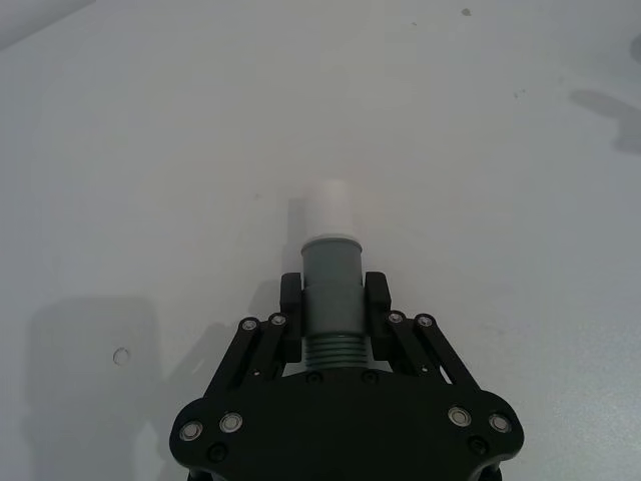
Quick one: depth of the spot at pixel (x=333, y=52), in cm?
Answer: 21.3 cm or so.
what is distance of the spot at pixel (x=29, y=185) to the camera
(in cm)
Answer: Somewhere near 19.0 cm.
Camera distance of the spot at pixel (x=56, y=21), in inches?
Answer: Close to 8.9 in.
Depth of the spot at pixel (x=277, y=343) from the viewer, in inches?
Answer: Roughly 5.4 in.
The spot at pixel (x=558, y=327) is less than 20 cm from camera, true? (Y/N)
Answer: Y.
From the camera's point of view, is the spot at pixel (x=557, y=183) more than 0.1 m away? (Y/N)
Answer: Y.
